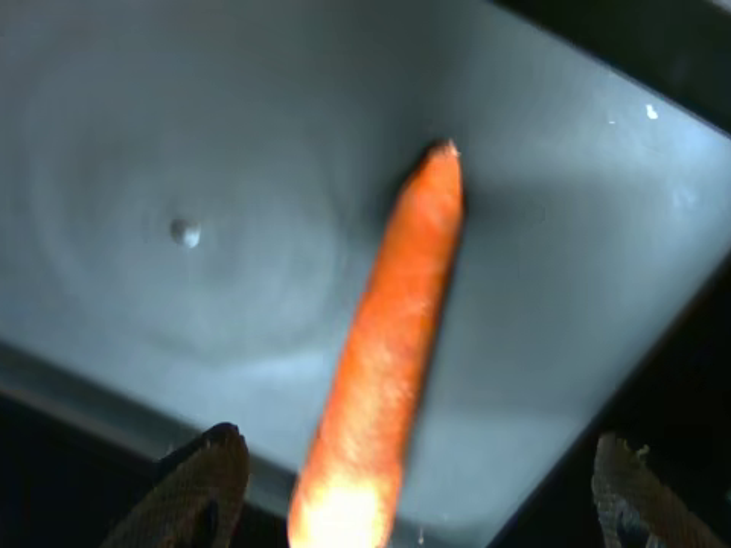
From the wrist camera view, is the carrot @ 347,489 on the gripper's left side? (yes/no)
Yes.
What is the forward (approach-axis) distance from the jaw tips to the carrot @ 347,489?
~24 millimetres.
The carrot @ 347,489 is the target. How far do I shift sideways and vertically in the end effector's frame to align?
19 millimetres left and 39 millimetres down.
